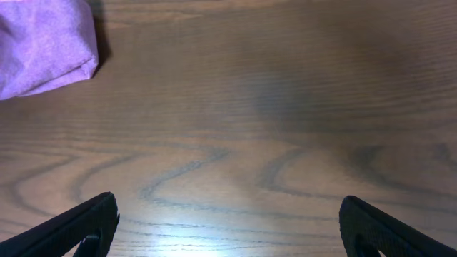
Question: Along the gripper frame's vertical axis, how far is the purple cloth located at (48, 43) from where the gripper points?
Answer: It's 1.9 in up in the gripper's frame.

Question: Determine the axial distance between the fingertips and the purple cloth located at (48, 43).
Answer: Roughly 9.2 in.

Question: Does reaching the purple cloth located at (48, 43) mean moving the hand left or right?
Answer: Hmm, left.

